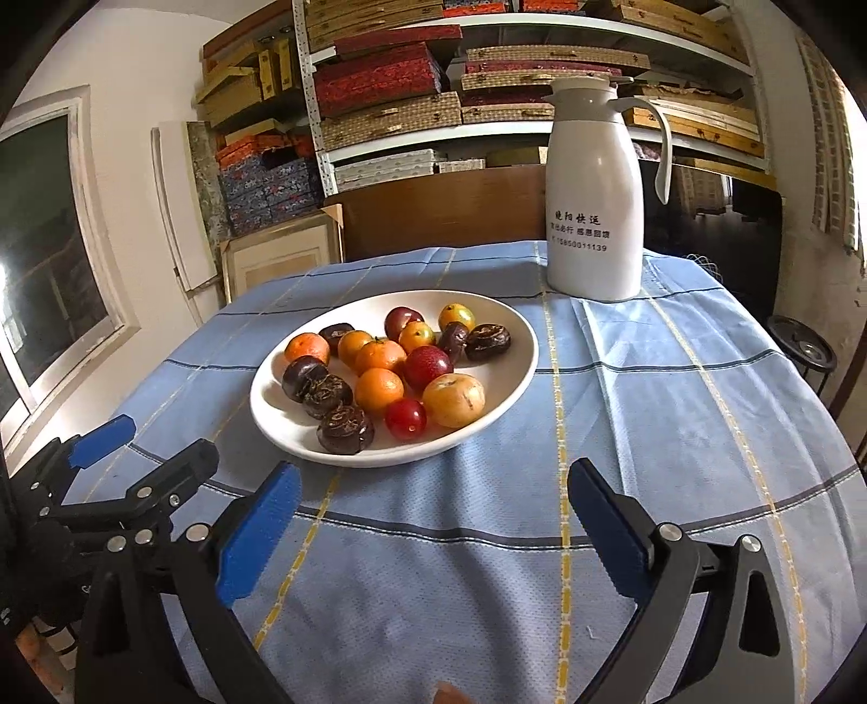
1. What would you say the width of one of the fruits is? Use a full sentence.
In reality, one of the fruits is 3.5 cm wide.
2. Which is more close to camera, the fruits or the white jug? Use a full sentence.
Depth-wise, of the fruits and the white jug, the nearer is the fruits.
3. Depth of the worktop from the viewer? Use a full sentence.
The worktop has a depth from the camera of 19.9 cm.
